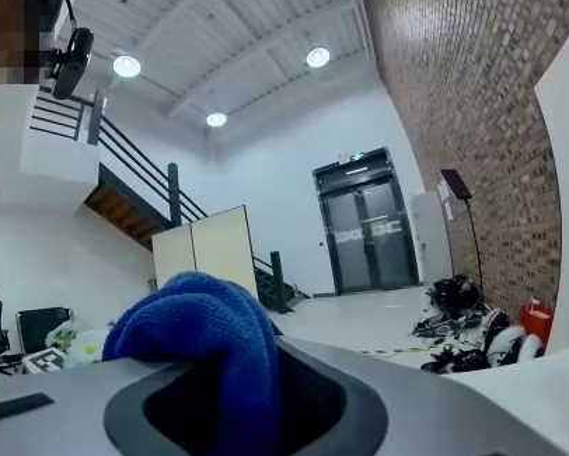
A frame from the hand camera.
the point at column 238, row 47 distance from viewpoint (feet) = 14.3
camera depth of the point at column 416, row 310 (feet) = 10.2
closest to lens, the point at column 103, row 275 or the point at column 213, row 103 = point at column 103, row 275
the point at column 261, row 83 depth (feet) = 18.9
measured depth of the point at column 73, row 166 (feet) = 6.8
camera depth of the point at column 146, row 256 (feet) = 14.0
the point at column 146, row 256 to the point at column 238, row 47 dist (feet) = 18.6
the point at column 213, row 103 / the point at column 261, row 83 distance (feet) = 5.3
